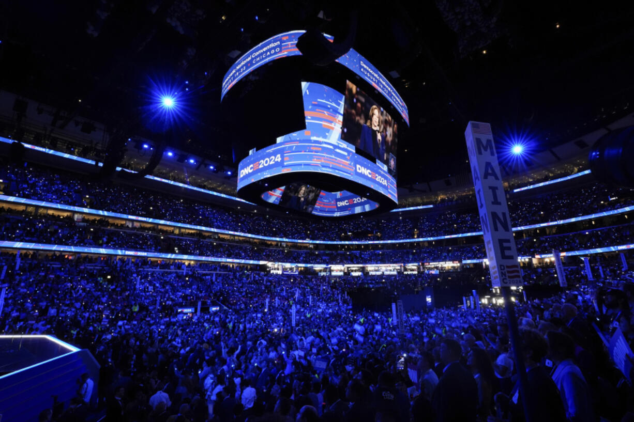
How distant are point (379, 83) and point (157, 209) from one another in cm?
3389

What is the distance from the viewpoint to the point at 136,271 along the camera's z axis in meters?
27.7

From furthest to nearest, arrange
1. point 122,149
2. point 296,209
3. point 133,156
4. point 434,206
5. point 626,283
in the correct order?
point 434,206 > point 133,156 > point 122,149 > point 296,209 > point 626,283

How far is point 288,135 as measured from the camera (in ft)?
37.5

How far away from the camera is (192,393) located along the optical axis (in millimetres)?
6602

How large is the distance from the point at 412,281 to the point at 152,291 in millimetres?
30453

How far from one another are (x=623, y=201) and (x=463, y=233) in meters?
17.1

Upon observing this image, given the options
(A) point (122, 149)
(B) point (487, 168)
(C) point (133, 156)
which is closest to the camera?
(B) point (487, 168)

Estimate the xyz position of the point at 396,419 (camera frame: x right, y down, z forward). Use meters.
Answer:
(0.93, 2.43, 3.25)

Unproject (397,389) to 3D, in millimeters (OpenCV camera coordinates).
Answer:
(1194, 2648, 4148)

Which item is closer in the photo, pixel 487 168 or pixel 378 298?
pixel 487 168

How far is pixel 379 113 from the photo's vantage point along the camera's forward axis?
12367 mm

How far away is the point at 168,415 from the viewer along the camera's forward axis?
17.4ft

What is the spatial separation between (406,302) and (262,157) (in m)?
29.9

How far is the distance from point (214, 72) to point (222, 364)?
12969mm

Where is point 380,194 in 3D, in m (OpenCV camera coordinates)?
(2.90, -0.73, 12.81)

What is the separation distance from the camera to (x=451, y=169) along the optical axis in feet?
73.8

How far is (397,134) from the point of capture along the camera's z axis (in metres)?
14.1

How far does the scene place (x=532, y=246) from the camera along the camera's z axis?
3578 centimetres

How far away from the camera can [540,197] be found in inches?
1478

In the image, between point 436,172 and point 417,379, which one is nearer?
point 417,379

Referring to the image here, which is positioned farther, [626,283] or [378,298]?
[378,298]

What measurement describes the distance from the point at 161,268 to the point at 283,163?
96.3 feet
